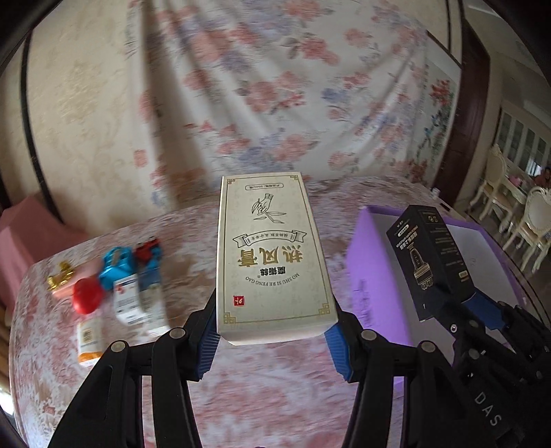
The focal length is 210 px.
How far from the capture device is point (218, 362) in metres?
0.236

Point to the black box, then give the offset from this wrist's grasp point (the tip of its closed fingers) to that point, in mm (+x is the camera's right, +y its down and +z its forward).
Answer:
(428,262), offset (109, -19, -14)

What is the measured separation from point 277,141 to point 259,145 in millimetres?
65

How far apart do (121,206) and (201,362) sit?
83.1 cm

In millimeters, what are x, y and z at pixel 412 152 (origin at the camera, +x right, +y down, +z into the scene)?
(860, -526, 1012)

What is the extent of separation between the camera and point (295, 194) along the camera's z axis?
4.73 inches

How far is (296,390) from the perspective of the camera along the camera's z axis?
0.687 ft

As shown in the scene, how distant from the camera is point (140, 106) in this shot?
0.385 meters

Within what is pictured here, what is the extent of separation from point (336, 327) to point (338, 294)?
0.807 ft

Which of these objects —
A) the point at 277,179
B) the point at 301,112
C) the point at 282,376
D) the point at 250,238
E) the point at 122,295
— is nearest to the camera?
the point at 250,238

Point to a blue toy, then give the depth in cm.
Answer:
(115, 267), 27.9 cm

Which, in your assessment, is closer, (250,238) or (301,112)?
(250,238)

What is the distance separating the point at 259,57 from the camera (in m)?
0.448

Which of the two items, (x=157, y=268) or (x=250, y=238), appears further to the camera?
(x=157, y=268)

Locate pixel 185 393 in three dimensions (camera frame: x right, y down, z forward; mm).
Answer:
(-27, 48, 49)

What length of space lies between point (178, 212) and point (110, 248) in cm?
18.6

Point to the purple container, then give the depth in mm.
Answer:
(368, 272), 249 mm

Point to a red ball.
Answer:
[86, 299]

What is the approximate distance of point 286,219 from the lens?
4.32 inches

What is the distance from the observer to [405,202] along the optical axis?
52.9cm

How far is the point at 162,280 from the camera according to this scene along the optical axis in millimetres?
327
